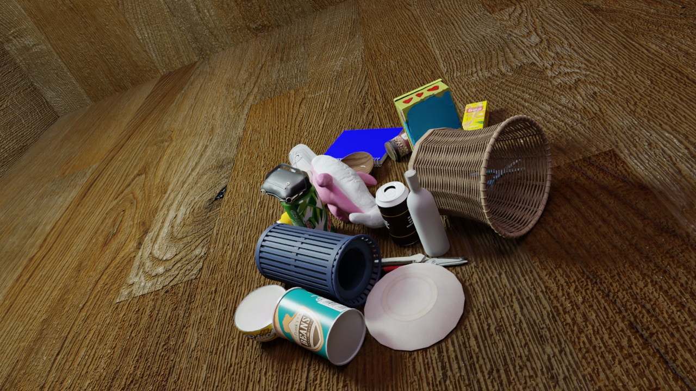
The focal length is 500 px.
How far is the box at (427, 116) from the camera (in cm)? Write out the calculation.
Endpoints: (402, 125), (454, 103)
Actual size ~ 12.9 cm
Size in pixels = sqrt((454 - 402)**2 + (125 - 103)**2) = 56 px
Distance = focal length * actual size / size in pixels = 500 * 12.9 / 56 = 115.2 cm
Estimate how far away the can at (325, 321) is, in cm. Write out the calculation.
Endpoints: (277, 303), (362, 345)
Actual size ~ 17.2 cm
Size in pixels = sqrt((362 - 277)**2 + (345 - 303)**2) = 95 px
Distance = focal length * actual size / size in pixels = 500 * 17.2 / 95 = 90.5 cm
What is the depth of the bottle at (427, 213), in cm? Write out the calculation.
Endpoints: (408, 169), (440, 256)
Actual size ~ 17.8 cm
Size in pixels = sqrt((440 - 408)**2 + (256 - 169)**2) = 93 px
Distance = focal length * actual size / size in pixels = 500 * 17.8 / 93 = 95.7 cm
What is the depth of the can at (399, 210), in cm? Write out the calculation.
Endpoints: (389, 182), (403, 246)
Actual size ~ 13.7 cm
Size in pixels = sqrt((403 - 389)**2 + (246 - 182)**2) = 66 px
Distance = focal length * actual size / size in pixels = 500 * 13.7 / 66 = 103.8 cm
